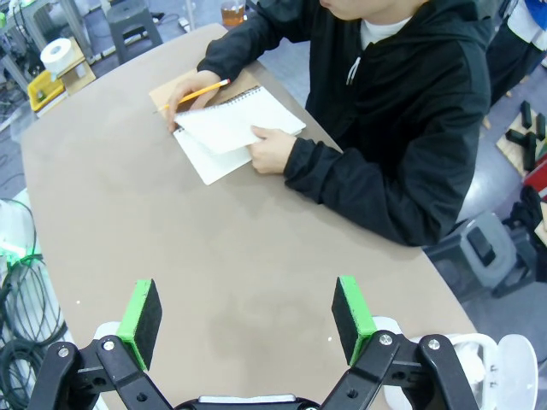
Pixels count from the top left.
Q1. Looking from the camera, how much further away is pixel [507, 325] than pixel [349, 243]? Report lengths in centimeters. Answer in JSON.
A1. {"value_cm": 76.8}

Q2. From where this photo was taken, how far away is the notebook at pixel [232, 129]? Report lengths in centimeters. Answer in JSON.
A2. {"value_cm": 56.5}

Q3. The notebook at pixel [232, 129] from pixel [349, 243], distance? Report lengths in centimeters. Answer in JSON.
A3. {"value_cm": 29.7}

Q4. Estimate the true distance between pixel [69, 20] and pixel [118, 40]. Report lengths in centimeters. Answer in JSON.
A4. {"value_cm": 45.2}

